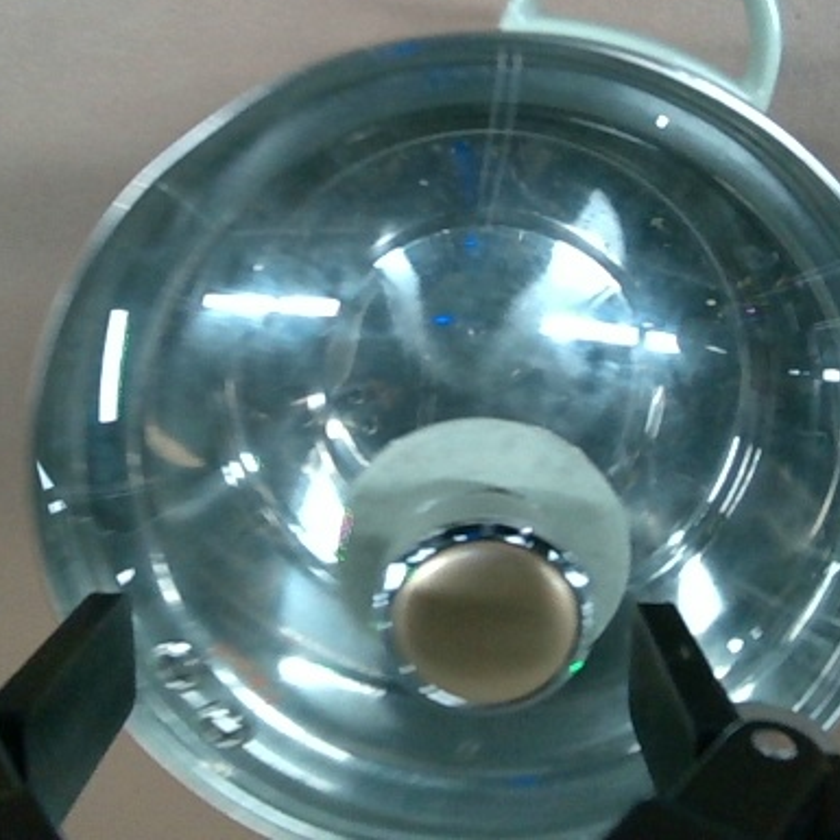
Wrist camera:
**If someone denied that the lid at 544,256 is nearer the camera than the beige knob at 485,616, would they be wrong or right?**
right

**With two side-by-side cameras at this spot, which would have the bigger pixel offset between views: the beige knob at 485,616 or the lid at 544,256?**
the beige knob

